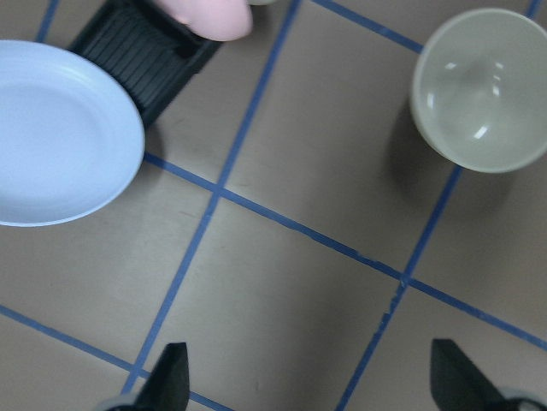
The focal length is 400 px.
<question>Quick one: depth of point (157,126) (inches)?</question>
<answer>Roughly 17.5 in.</answer>
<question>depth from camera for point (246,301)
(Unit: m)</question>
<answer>Looks like 0.467 m.</answer>
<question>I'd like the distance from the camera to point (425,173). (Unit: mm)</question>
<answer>456 mm or so.</answer>
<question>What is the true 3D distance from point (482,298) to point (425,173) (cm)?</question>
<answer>It comes to 16.6 cm.</answer>
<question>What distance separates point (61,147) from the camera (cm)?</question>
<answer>Somewhere near 42.7 cm.</answer>
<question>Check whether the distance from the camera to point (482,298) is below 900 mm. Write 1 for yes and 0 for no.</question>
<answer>1</answer>
